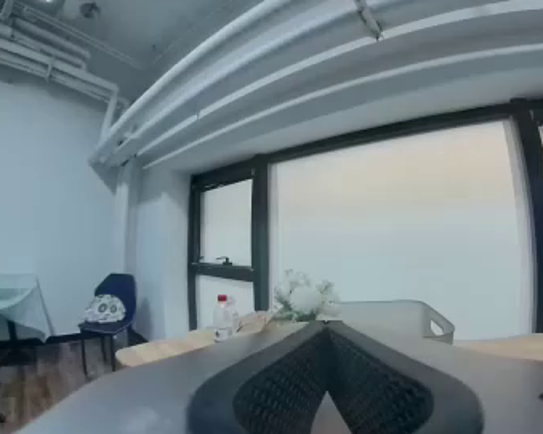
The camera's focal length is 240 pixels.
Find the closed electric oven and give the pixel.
I don't see any closed electric oven in this image.
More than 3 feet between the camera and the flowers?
no
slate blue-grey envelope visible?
no
